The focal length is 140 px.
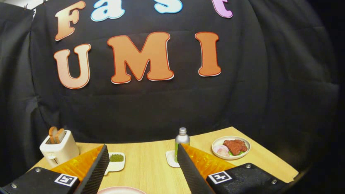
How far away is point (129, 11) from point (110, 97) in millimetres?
628

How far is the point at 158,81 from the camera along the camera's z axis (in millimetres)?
760

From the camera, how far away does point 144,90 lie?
756 mm

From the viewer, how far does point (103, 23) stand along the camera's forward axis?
0.635m

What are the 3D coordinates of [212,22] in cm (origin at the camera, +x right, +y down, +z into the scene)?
(29.4, -54.9, 74.5)

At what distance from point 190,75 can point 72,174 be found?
76.9 centimetres

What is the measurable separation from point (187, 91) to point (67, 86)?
76.5cm

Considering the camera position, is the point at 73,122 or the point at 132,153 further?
the point at 73,122

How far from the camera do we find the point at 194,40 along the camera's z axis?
750 mm

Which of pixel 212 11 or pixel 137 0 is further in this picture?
pixel 212 11

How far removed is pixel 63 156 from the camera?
34.7 centimetres

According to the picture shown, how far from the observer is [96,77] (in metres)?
0.695

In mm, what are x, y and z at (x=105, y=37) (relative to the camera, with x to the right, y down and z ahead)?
(-381, -404, 658)

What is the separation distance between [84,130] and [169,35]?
89.3 cm

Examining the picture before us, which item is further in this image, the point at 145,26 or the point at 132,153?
the point at 145,26

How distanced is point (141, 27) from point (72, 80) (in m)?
0.572

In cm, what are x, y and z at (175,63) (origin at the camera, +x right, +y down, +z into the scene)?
(2.3, -21.6, 75.5)

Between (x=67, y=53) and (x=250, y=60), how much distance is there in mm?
1251

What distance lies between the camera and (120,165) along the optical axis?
1.568 feet

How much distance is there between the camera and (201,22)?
73.4cm

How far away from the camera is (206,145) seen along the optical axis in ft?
2.130
